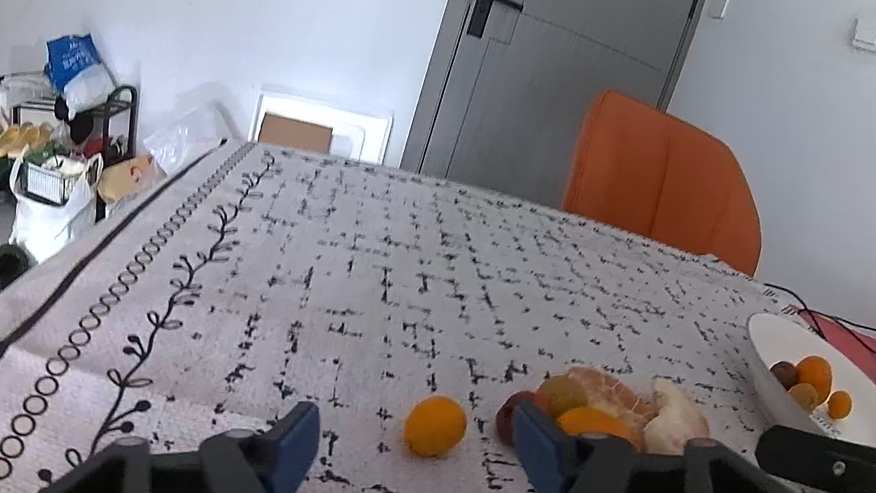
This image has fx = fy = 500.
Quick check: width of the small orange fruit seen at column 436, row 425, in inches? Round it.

1

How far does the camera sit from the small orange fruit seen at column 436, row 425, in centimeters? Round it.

19

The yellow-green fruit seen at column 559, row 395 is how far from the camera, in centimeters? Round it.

22

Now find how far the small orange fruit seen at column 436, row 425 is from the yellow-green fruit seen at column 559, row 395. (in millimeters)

67

